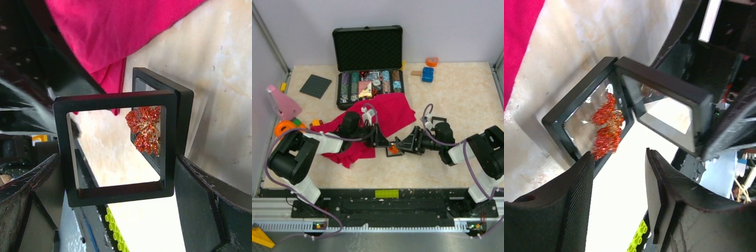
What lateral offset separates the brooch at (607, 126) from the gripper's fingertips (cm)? 1.1 left
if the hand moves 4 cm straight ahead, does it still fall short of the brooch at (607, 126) no
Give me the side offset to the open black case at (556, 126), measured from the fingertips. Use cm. 3.8 left
